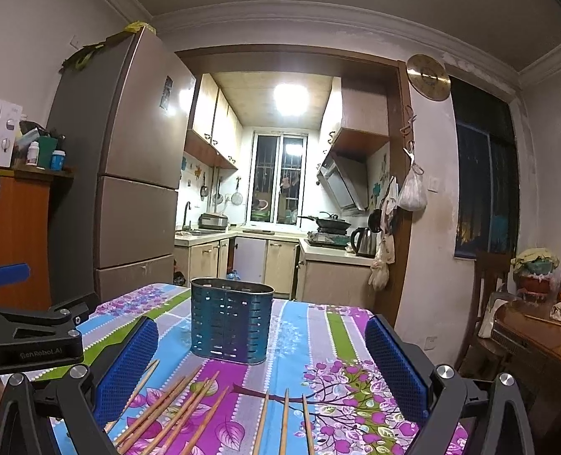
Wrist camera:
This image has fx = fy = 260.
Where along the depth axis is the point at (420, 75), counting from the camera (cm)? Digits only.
131.2
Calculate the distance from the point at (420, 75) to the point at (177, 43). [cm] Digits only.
170.1
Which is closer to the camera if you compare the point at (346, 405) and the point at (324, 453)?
point at (324, 453)
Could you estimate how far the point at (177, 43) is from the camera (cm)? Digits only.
140.6
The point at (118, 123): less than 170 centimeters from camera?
yes
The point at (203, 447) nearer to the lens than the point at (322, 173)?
yes
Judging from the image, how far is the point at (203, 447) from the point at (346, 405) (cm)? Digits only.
21.4
